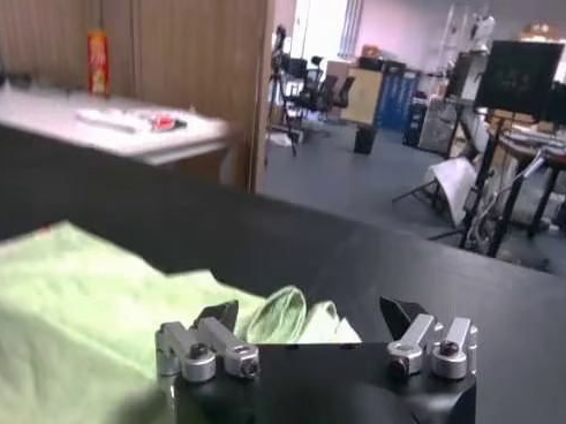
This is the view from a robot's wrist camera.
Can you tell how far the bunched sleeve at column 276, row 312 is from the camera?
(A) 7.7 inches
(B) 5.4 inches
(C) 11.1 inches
(C) 11.1 inches
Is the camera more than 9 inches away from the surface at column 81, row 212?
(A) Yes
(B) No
(A) Yes
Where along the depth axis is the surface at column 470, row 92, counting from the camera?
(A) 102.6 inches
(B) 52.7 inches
(A) 102.6 inches
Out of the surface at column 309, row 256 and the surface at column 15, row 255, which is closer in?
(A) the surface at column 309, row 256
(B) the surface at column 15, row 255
(B) the surface at column 15, row 255
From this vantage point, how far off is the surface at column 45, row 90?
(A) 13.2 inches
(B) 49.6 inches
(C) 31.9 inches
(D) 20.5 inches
(B) 49.6 inches
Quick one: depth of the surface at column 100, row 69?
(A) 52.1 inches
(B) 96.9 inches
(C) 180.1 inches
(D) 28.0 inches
(A) 52.1 inches
